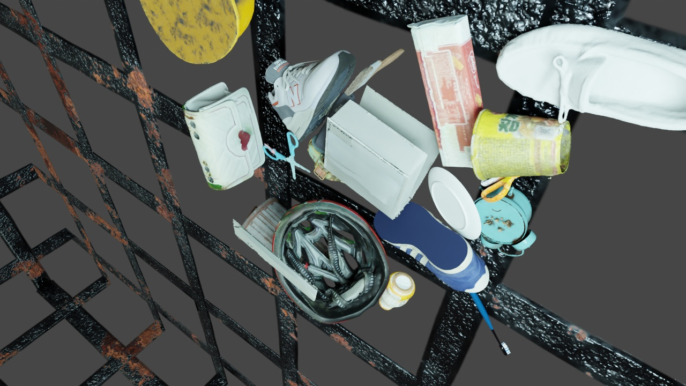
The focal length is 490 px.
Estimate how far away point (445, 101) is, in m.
0.684
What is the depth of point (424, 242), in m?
0.845
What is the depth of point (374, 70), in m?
0.684
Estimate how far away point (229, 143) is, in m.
1.009
